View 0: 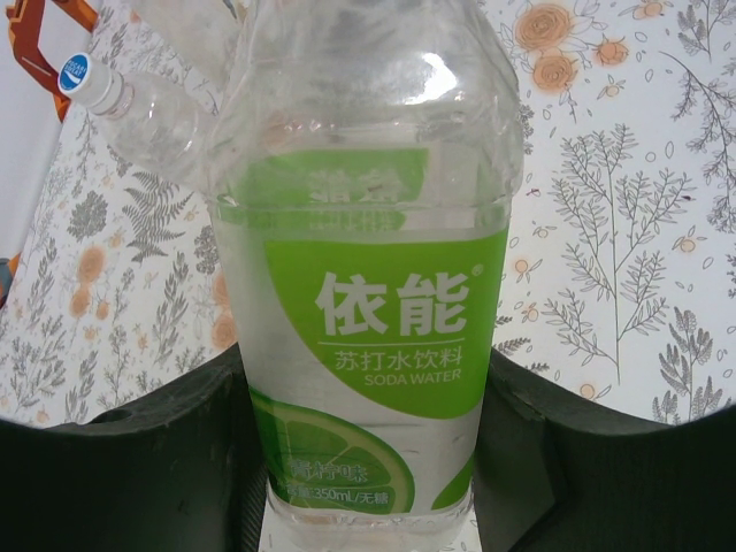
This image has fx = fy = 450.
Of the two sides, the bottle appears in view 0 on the left.
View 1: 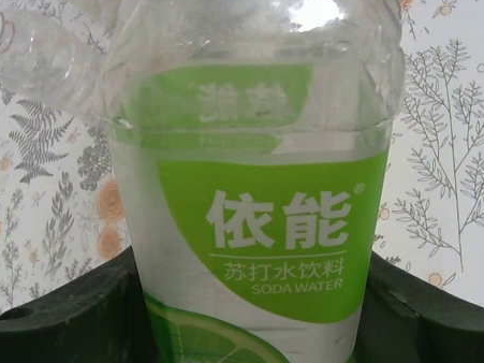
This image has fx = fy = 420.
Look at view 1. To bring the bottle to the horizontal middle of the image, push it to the right.
